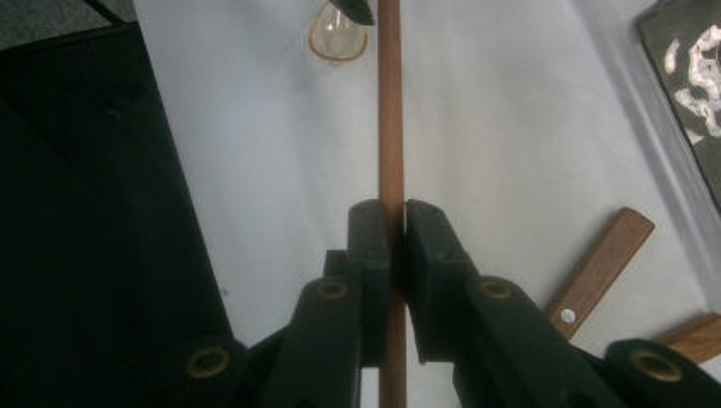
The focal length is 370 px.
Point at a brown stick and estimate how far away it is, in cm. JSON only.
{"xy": [607, 259], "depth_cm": 16.9}
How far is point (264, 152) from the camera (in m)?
0.17
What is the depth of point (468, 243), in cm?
17.5
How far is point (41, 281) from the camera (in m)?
0.16
